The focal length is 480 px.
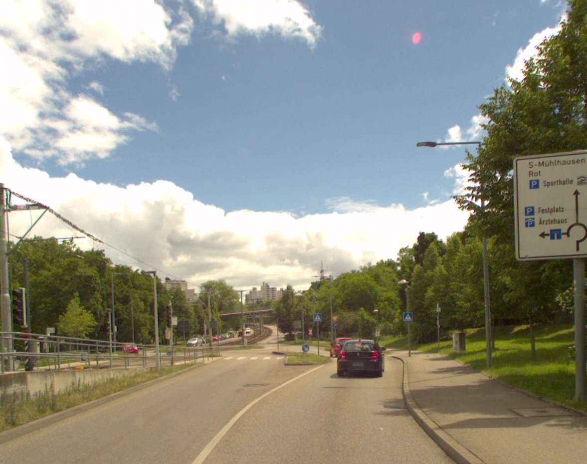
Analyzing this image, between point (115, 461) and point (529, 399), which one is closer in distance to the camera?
point (115, 461)

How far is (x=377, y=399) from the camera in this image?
11.6 meters

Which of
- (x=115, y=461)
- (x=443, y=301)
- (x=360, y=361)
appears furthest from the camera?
(x=443, y=301)

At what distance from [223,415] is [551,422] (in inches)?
227

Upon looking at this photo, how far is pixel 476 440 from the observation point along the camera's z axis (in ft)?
20.0

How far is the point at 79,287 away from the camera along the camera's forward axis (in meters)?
62.7

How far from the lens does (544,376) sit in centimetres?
1215

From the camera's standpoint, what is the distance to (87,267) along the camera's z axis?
7185cm

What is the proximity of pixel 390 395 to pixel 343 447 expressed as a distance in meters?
6.07

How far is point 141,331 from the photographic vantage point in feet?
237

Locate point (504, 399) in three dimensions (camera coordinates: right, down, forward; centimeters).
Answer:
(433, 338, 952)

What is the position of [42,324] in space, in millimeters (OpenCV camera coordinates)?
(-32351, 11721, 60711)

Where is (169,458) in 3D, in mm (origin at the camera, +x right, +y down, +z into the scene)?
(-1629, 2878, 5805)

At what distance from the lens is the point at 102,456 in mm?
6067

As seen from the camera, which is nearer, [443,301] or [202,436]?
[202,436]

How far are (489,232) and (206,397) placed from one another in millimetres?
9009

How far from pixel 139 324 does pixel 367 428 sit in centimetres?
6957

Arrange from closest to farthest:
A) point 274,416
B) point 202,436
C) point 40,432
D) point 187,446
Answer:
1. point 187,446
2. point 202,436
3. point 40,432
4. point 274,416

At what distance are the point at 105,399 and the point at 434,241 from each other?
38622 mm

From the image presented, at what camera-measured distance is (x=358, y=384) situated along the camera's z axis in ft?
48.3

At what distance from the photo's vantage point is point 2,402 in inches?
358

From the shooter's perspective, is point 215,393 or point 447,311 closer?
point 215,393

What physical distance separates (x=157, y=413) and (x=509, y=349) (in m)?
21.1
